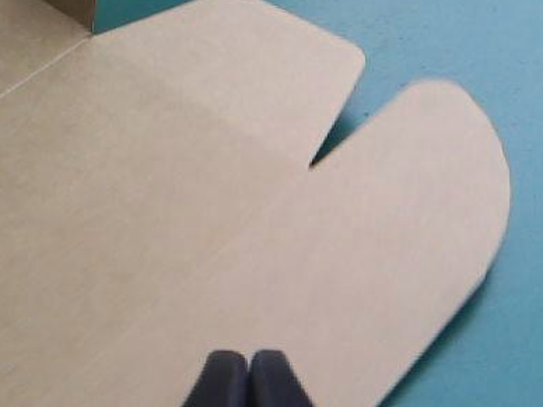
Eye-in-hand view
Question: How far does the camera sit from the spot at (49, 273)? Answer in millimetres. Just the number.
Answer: 309

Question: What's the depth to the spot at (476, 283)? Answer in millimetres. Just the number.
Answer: 333

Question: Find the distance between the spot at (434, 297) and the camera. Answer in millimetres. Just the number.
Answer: 320

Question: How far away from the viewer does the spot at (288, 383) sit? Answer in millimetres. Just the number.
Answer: 104

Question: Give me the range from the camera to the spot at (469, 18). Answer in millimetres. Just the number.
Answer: 498

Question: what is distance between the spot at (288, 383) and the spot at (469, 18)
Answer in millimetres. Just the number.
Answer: 445

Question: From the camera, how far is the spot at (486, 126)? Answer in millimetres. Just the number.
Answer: 410

